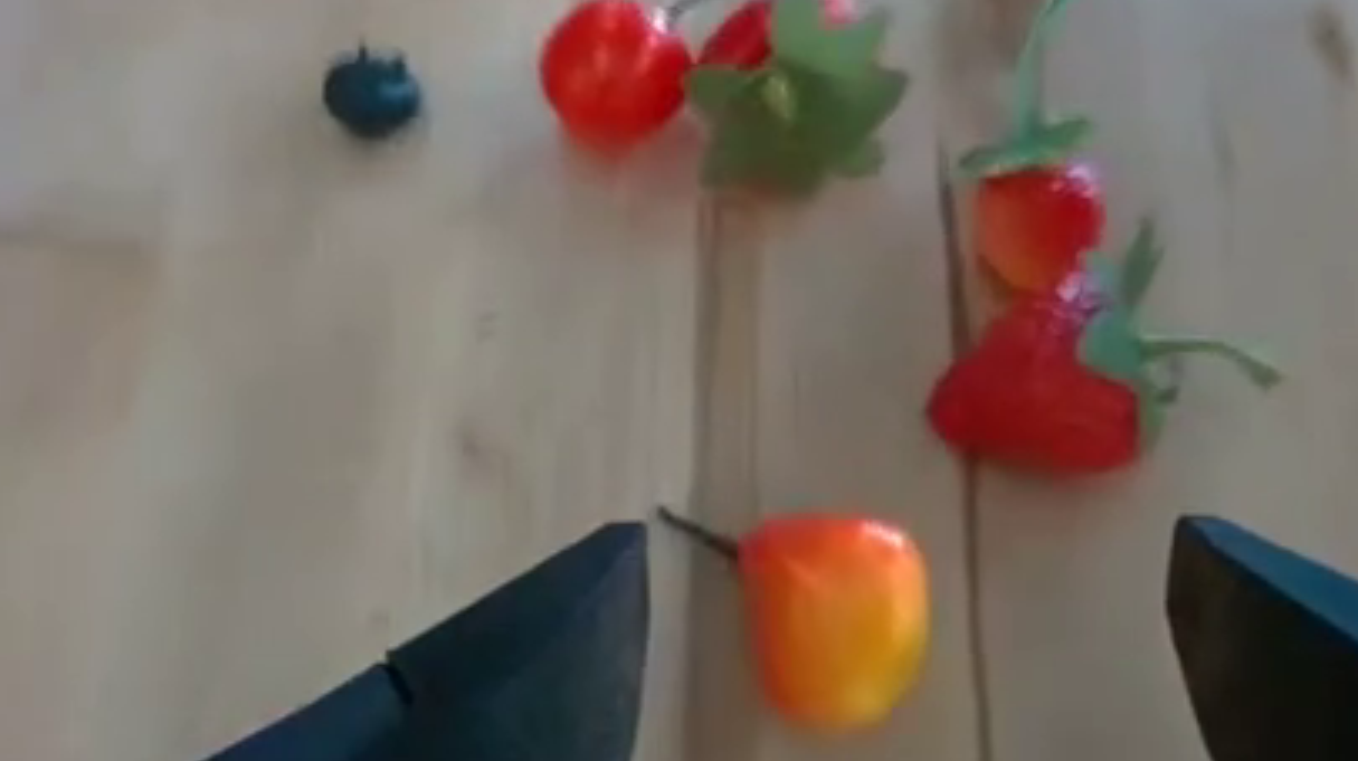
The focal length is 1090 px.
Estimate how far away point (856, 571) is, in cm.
14.5
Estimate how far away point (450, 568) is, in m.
0.163
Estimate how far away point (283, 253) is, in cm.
17.9
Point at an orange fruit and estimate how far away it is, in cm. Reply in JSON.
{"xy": [836, 618], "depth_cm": 14.3}
